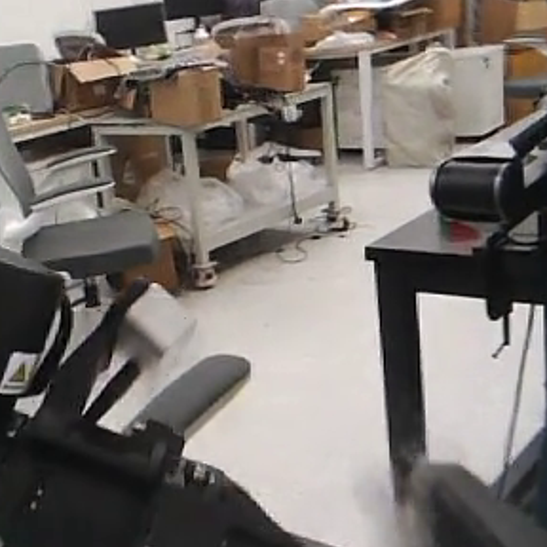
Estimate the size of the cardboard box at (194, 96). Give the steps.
True span ≈ 28.1 cm
Edges: (151, 100), (221, 95)
Span in pixels = √((221 − 151)² + (100 − 95)²) = 70 px
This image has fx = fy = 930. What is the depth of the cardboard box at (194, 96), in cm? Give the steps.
Distance from the camera = focal length × true span ÷ span in pixels = 930 × 28.1 ÷ 70 = 373.3 cm
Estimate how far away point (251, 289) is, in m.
3.579
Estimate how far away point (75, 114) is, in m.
3.938
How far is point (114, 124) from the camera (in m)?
3.814
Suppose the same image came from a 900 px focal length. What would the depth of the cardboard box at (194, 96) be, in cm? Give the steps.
Distance from the camera = focal length × true span ÷ span in pixels = 900 × 28.1 ÷ 70 = 361.3 cm
